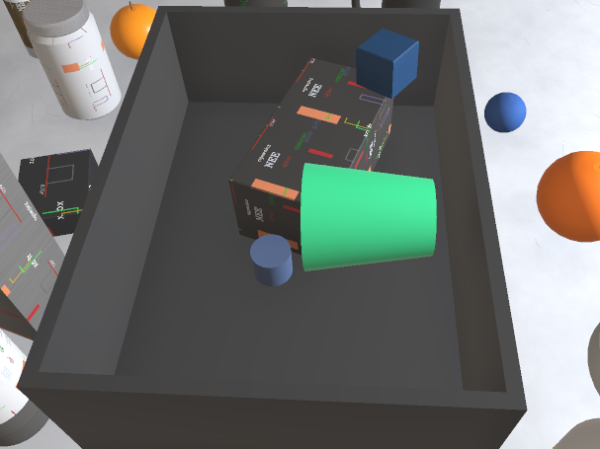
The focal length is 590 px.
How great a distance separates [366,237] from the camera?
1.342 feet

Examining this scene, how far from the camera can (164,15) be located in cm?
59.0

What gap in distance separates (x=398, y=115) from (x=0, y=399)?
1.531 ft

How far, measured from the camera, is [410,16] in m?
0.578

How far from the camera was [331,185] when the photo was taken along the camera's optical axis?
1.352ft

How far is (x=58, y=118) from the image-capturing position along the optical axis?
26.84 inches

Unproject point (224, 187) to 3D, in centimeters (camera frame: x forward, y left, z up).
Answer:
(60.5, 7.6, 3.8)

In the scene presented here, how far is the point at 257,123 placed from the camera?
0.660 metres

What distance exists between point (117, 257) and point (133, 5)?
36.8 cm

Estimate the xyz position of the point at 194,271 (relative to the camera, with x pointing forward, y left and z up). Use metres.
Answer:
(0.544, 0.096, -0.043)

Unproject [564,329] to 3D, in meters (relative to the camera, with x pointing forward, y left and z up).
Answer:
(0.497, -0.223, -0.088)

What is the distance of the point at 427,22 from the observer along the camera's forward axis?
1.909ft

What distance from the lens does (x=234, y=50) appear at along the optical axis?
625 millimetres

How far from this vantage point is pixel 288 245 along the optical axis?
520mm
